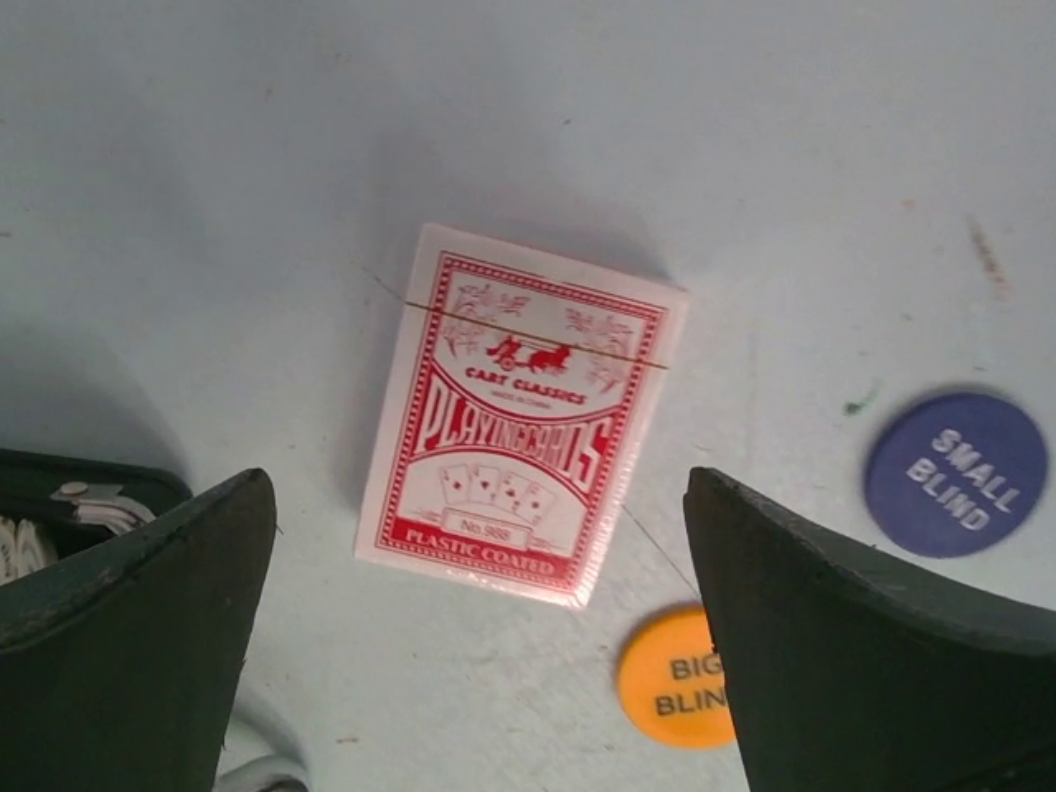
Question: Is the blue button near (961, 461)'s width under 10 cm? Answer in JSON.
Answer: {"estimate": true}

Question: the depth at the orange button near (669, 669) (centimeters)? A rough figure will do. Answer in JSON.
Answer: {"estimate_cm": 21}

Question: Depth estimate for the blue button near (961, 461), please. In centimeters, please. A rough figure will do. Answer in JSON.
Answer: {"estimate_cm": 19}

